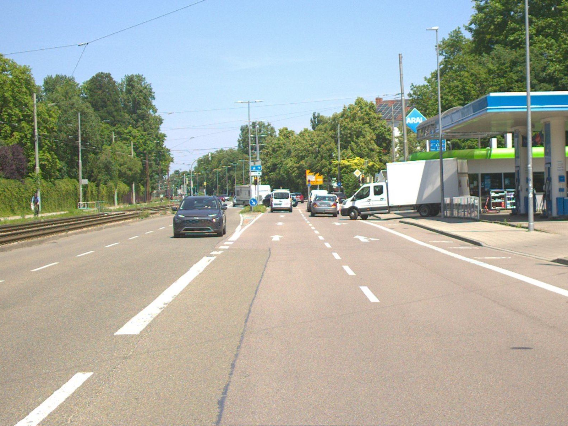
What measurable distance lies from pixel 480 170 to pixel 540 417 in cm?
7161

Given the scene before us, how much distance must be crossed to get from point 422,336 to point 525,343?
3.71 ft

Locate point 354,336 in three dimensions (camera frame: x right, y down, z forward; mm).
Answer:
(737, 1284, 12733)

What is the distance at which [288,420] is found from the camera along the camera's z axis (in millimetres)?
7921

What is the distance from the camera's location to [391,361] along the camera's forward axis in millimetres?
10995

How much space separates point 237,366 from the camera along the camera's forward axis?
10.5 metres

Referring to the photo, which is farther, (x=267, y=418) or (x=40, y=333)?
(x=40, y=333)

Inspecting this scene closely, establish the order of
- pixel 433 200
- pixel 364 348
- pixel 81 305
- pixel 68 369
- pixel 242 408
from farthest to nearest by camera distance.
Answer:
pixel 433 200, pixel 81 305, pixel 364 348, pixel 68 369, pixel 242 408

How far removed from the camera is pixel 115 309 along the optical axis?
15916 mm

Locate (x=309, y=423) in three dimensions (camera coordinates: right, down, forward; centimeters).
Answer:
(17, 135, 787)

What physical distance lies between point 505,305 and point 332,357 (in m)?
5.92

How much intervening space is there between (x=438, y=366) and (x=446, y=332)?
8.57 feet

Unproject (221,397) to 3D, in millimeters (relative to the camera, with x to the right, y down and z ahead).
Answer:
(-456, 1342, 8919)

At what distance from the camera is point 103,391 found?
29.9ft

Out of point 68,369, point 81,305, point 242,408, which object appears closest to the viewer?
point 242,408

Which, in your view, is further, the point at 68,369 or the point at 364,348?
the point at 364,348

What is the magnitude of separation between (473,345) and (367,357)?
56.8 inches

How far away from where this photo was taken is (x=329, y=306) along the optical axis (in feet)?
53.4

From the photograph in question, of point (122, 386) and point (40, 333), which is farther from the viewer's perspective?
point (40, 333)

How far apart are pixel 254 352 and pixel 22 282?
34.6 feet

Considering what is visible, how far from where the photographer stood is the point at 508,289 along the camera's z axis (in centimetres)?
1946

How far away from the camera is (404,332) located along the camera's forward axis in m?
13.1

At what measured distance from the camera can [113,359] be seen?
11.0 metres
